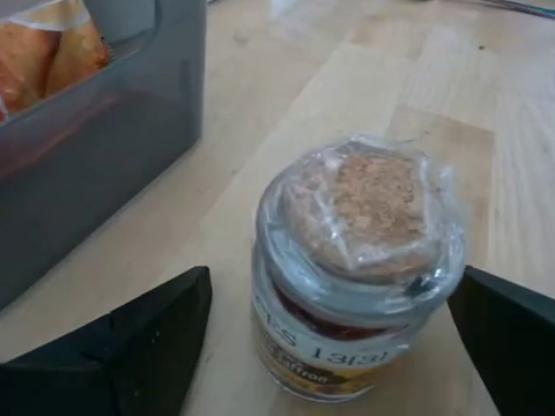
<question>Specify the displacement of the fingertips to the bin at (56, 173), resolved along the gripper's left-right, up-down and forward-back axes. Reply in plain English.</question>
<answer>It's 7.4 cm left, 3.1 cm up and 0.2 cm forward.</answer>
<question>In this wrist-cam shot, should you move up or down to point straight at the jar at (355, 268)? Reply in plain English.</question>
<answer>Shift up.</answer>
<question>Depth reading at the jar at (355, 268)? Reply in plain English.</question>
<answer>Around 5.5 cm.</answer>
